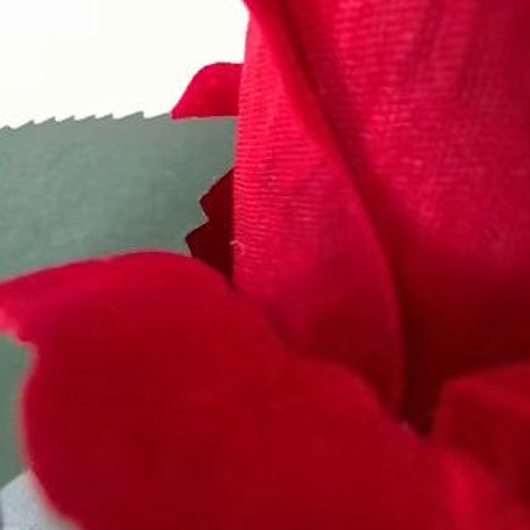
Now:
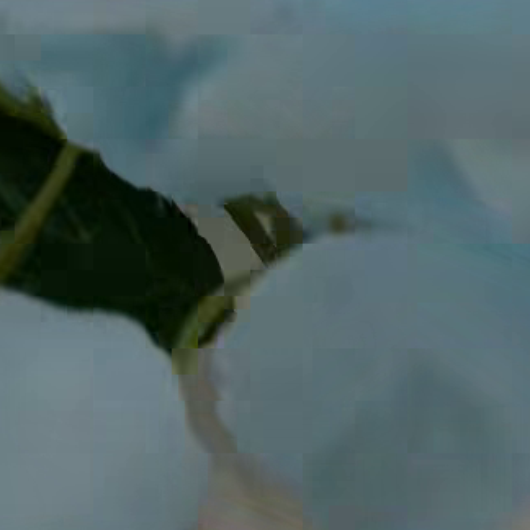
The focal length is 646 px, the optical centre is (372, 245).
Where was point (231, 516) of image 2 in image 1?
out of view
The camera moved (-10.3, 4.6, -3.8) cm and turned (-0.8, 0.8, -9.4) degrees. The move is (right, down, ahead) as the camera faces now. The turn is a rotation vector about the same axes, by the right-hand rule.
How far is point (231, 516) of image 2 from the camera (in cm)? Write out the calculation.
Match in image 1: out of view, so can't triangulate
Estimated depth: about 15.5 cm
